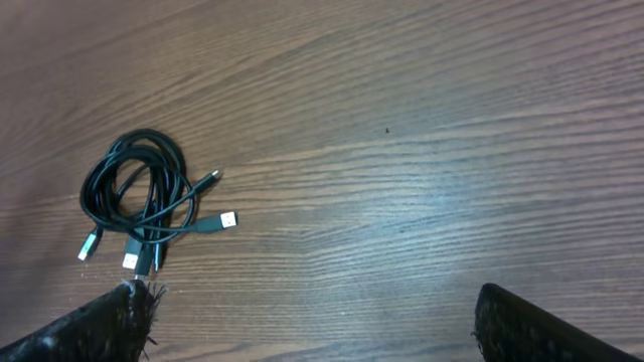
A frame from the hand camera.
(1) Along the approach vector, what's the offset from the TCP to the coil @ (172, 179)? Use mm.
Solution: Roughly 232 mm.
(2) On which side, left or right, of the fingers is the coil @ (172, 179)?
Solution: Left.
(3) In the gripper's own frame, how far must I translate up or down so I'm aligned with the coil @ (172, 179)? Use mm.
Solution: Down 68 mm.
